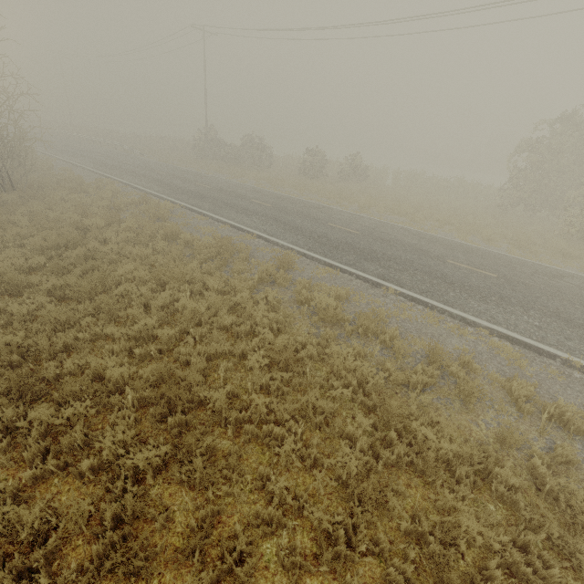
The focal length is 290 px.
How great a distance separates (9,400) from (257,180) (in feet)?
74.9

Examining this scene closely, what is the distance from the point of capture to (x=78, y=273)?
884 cm

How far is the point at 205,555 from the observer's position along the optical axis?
3.67m

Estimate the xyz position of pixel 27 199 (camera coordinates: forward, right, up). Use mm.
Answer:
(15195, -13747, 4820)

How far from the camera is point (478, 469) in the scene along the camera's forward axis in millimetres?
4840

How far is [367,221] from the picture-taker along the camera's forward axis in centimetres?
1609

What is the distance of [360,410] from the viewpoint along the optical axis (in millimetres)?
5609

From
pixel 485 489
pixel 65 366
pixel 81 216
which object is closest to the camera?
pixel 485 489

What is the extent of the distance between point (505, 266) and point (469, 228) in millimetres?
5428

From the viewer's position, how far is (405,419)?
512 centimetres

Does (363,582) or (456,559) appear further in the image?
(456,559)

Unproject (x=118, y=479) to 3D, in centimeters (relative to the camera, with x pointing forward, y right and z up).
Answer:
(426, -254, -274)

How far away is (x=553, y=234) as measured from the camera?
16.9 metres

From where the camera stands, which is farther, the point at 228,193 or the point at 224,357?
the point at 228,193

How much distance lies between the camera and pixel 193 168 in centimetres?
2881

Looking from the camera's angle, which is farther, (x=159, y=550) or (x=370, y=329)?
(x=370, y=329)

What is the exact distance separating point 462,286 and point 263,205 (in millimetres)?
11425

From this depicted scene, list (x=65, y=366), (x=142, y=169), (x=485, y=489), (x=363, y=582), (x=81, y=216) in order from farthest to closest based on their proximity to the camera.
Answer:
(x=142, y=169) > (x=81, y=216) > (x=65, y=366) > (x=485, y=489) > (x=363, y=582)

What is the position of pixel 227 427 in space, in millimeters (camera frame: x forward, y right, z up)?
(5211, -1148, -2418)

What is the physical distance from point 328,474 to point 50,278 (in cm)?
890

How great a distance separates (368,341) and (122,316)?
254 inches

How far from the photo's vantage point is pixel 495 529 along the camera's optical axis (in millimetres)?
3830
